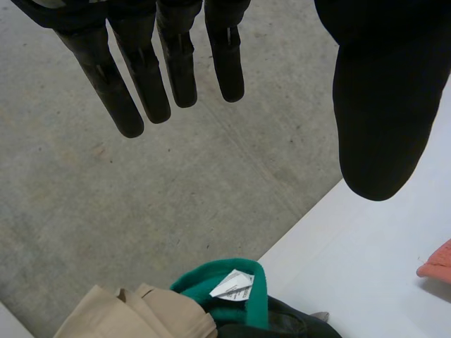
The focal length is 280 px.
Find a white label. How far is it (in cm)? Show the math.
Pixel: (232, 288)
Edge pixels: (228, 300), (235, 269)
Apparent size = sqrt((235 - 228)^2 + (300 - 269)^2) = 32 px
True size: about 3.7 cm
Depth = focal length * true size / apparent size = 280 * 3.7 / 32 = 32.4 cm
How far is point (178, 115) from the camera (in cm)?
61.7
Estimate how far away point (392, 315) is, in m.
0.275
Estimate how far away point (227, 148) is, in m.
0.633
